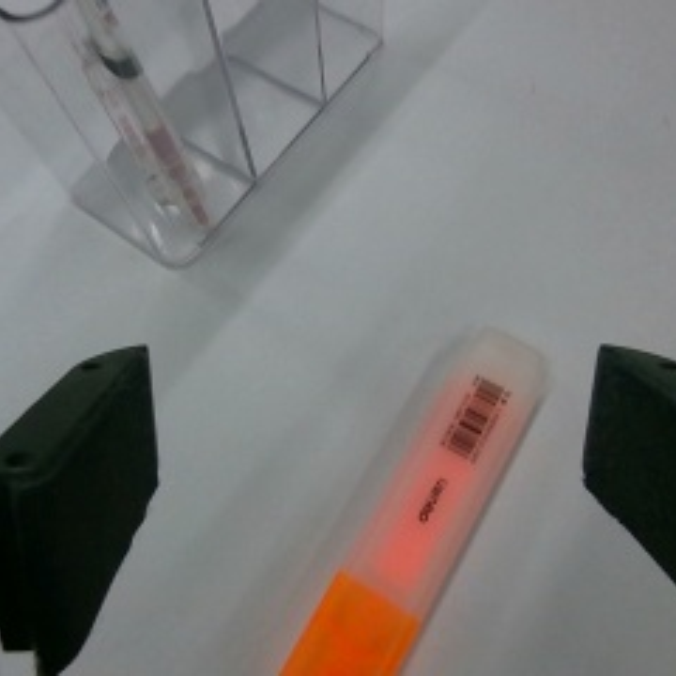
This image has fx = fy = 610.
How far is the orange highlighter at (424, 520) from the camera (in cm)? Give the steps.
Physical span ≈ 2.4 cm
Edge pixels: (383, 498), (464, 543)
Span in pixels = √((464 - 383)² + (543 - 498)²) = 93 px
Distance = focal length × physical span / span in pixels = 610 × 2.4 / 93 = 15.7 cm
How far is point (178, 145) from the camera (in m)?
0.173
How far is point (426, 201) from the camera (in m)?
0.213
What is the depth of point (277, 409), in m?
0.188
